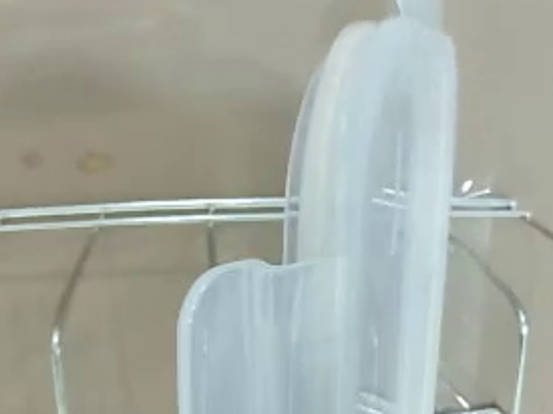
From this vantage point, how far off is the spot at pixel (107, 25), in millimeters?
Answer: ~242 millimeters
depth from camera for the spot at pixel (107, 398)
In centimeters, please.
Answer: ~26.5 centimeters
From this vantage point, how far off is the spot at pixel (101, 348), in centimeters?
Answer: ~26.1 centimeters
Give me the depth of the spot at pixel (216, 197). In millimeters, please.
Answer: ~255 millimeters
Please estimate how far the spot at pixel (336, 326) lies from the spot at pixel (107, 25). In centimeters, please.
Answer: ~17.6 centimeters
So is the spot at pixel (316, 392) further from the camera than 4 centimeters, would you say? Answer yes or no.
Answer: yes
